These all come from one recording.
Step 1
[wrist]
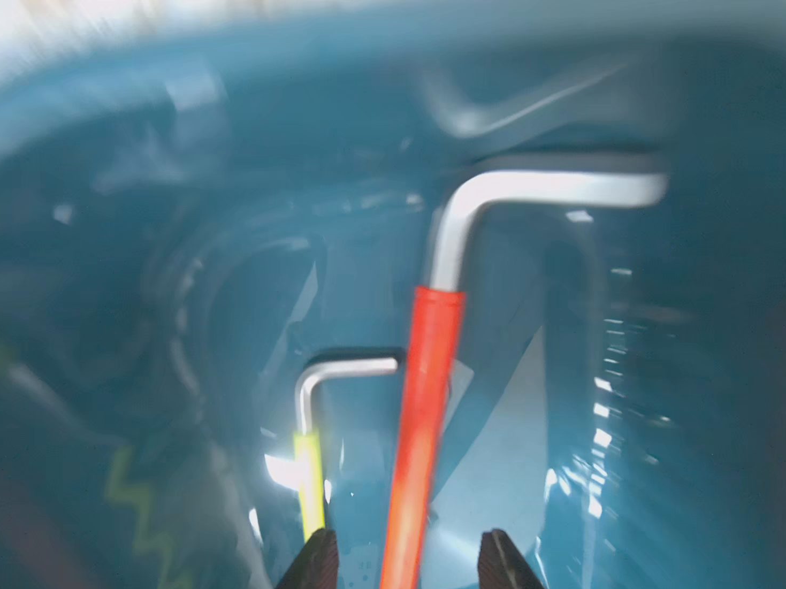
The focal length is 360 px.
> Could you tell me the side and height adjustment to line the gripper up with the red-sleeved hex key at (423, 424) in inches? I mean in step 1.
Right by 0.1 inches, then up by 0.5 inches.
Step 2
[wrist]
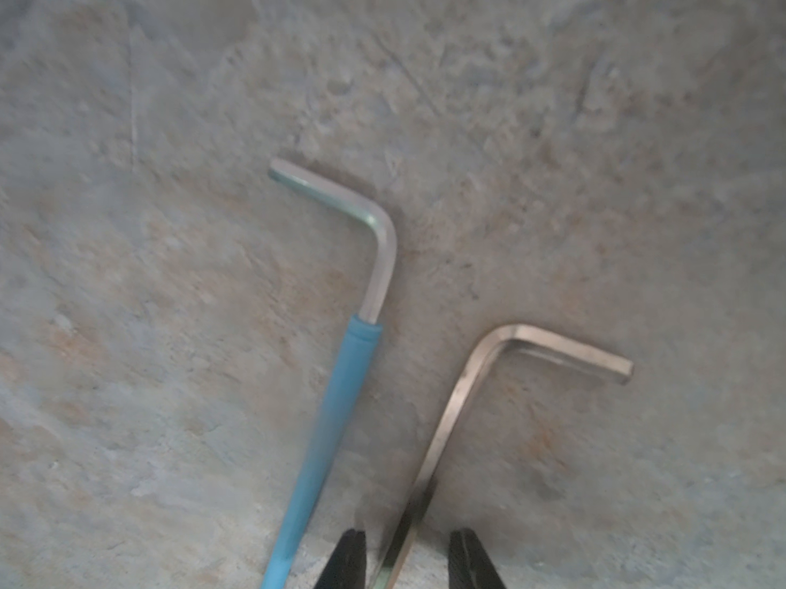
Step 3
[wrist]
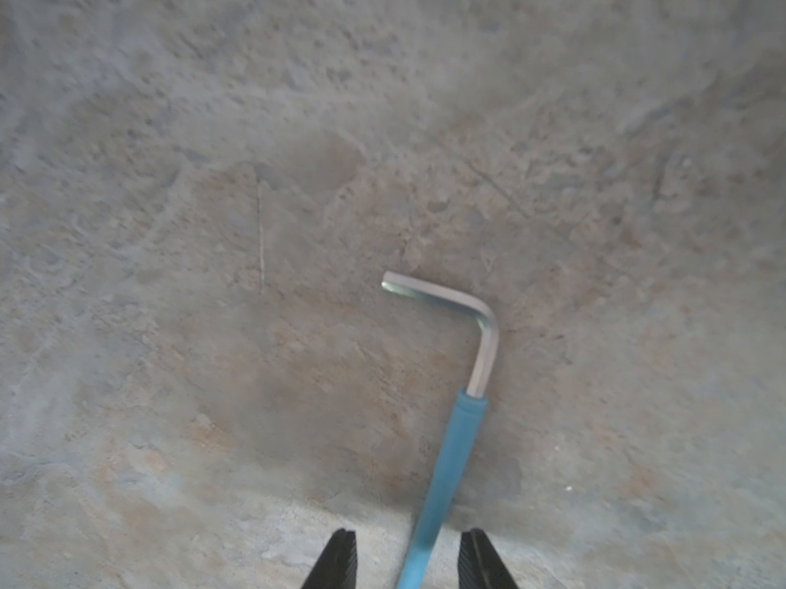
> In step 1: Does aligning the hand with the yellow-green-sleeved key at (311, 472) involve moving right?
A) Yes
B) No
B
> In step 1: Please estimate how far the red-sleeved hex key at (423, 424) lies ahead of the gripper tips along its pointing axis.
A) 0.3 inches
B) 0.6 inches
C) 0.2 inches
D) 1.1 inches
D
